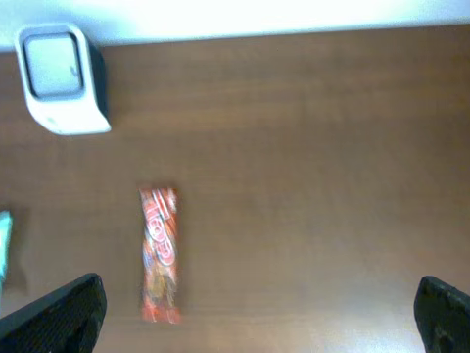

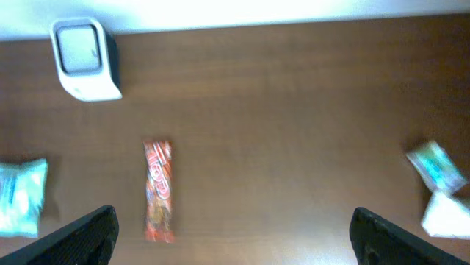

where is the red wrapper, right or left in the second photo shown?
left
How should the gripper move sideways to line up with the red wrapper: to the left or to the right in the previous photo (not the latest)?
left
